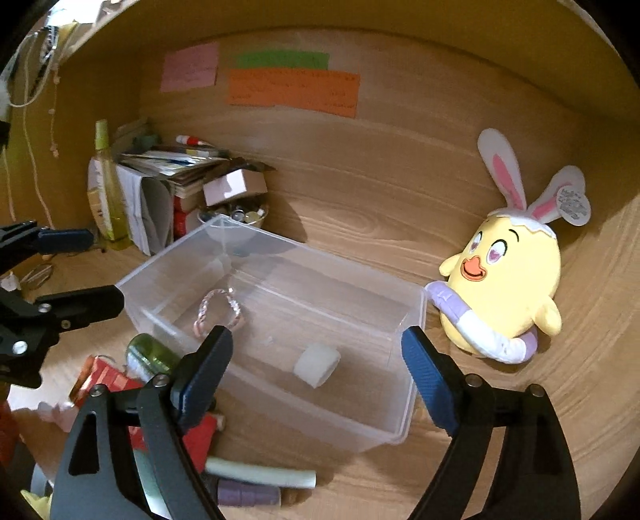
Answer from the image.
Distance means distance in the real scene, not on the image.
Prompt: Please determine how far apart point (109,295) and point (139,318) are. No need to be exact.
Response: 4 in

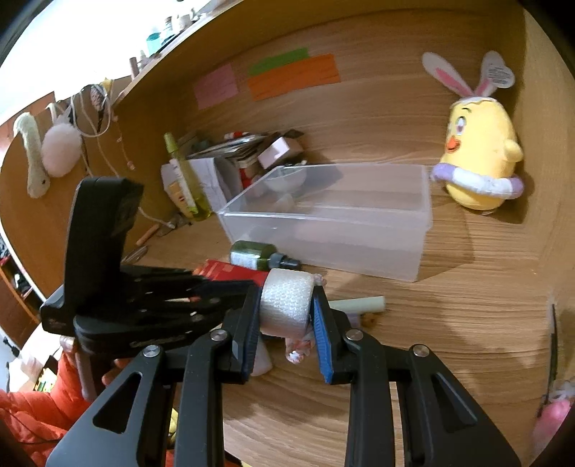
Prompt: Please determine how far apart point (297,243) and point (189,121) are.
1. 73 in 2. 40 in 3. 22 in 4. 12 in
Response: 3.

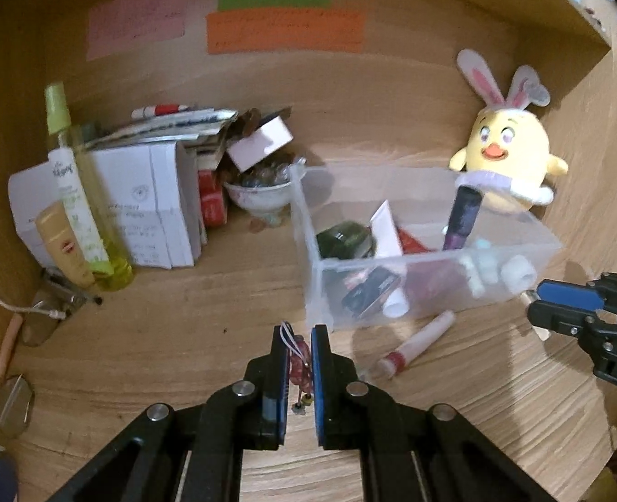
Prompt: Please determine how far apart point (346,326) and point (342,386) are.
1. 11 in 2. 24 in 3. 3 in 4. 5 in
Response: 4.

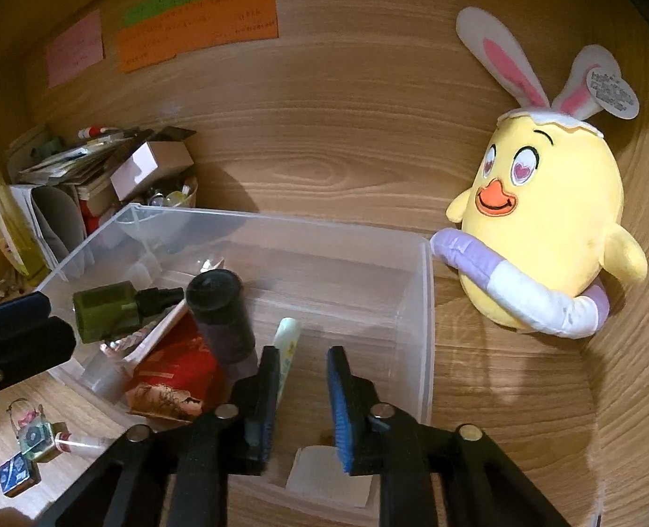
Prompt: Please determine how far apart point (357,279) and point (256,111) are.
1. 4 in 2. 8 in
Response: 2.

